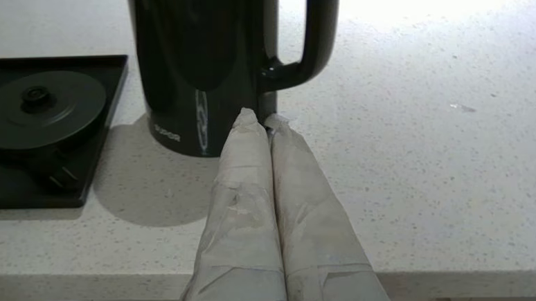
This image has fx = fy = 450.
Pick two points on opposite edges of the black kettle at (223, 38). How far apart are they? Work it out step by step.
Real size ≈ 16.2 cm
Edges: (136, 38), (334, 38)
Size in the image = 334 - 136 = 198 px
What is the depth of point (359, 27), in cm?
60.7
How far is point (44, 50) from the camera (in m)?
0.58
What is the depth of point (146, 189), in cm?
40.2
